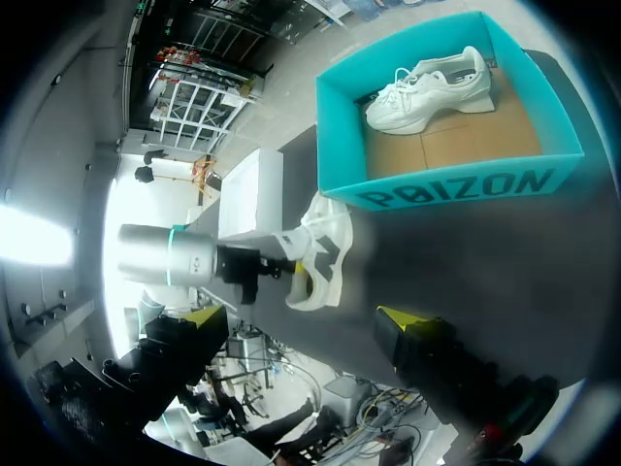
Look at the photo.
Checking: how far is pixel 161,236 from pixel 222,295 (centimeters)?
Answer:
Approximately 95.3 cm
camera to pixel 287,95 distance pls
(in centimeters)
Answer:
Approximately 217.1 cm
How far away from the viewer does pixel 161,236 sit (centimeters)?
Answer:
Approximately 26.9 cm
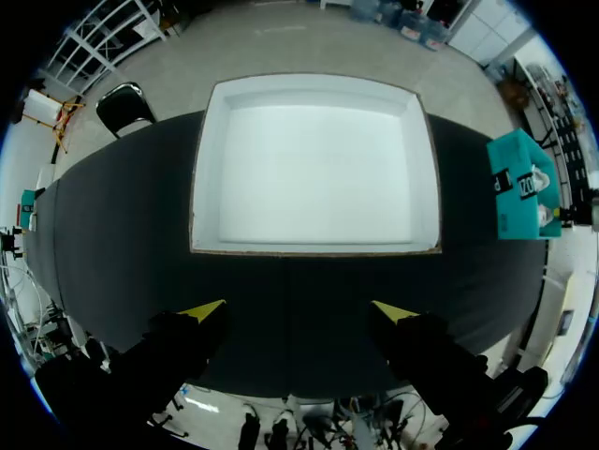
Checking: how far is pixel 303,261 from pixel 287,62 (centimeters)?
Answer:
Approximately 58.0 cm
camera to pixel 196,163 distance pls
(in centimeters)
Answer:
Approximately 24.8 cm
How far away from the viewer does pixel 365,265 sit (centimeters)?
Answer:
Approximately 35.0 cm
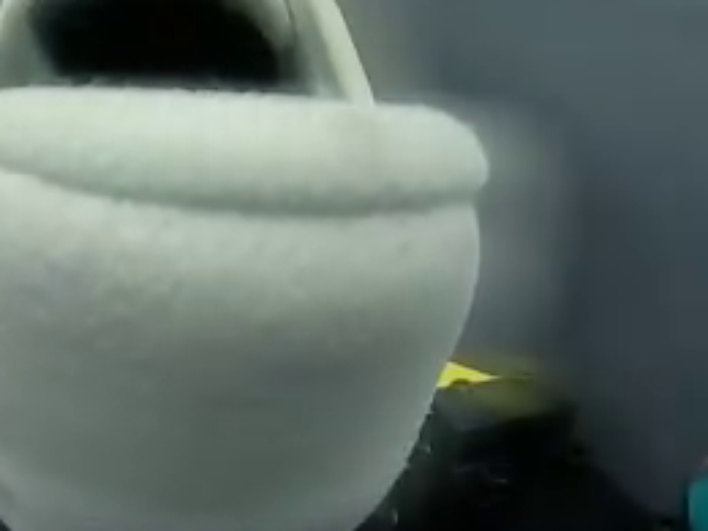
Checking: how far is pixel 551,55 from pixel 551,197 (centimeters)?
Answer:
Approximately 9.8 cm
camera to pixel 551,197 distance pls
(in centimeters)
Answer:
Approximately 20.6 cm
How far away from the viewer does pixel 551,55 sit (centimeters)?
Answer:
Approximately 26.3 cm
